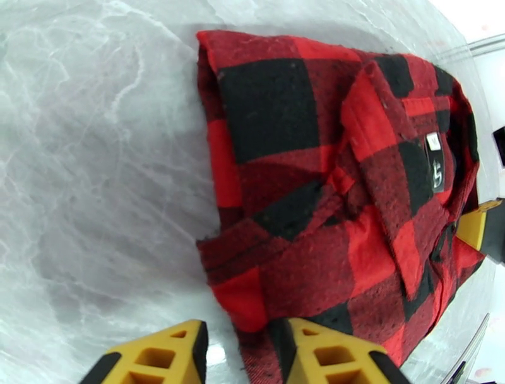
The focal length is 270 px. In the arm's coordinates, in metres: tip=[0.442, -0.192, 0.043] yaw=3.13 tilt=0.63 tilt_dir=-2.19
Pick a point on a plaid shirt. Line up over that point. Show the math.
Plaid shirt: pixel (327, 209)
Where the gripper would land: (238, 314)
Offset right in the picture ≈ 0.040 m
Offset up in the picture ≈ 0.043 m
Picture right, in the arm's axes = (cos(yaw), sin(yaw)) = (cos(3.13), sin(3.13)) = (-1.000, 0.012)
Picture up, in the arm's axes = (-sin(yaw), cos(yaw)) = (-0.012, -1.000)
Move = offset right × picture right + offset up × picture up = 0.040 × (-1.000, 0.012) + 0.043 × (-0.012, -1.000) = (-0.041, -0.043) m
New position = tip + move = (0.442, -0.192) + (-0.041, -0.043) = (0.401, -0.235) m
Distance to move = √((-0.041)² + (-0.043)²) = 0.059 m
Lined up to begin with (within 0.02 m)? 0.059 ≥ 0.02, so no
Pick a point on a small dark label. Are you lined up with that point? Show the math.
Small dark label: pixel (435, 168)
Where the gripper would land: (238, 314)
Offset right in the picture ≈ 0.156 m
Offset up in the picture ≈ 0.073 m
Picture right, in the arm's axes = (cos(yaw), sin(yaw)) = (cos(3.13), sin(3.13)) = (-1.000, 0.012)
Picture up, in the arm's axes = (-sin(yaw), cos(yaw)) = (-0.012, -1.000)
Move = offset right × picture right + offset up × picture up = 0.156 × (-1.000, 0.012) + 0.073 × (-0.012, -1.000) = (-0.157, -0.071) m
New position = tip + move = (0.442, -0.192) + (-0.157, -0.071) = (0.285, -0.263) m
Distance to move = √((-0.157)² + (-0.071)²) = 0.172 m
Lined up (within 0.02 m)? 0.172 ≥ 0.02, so no
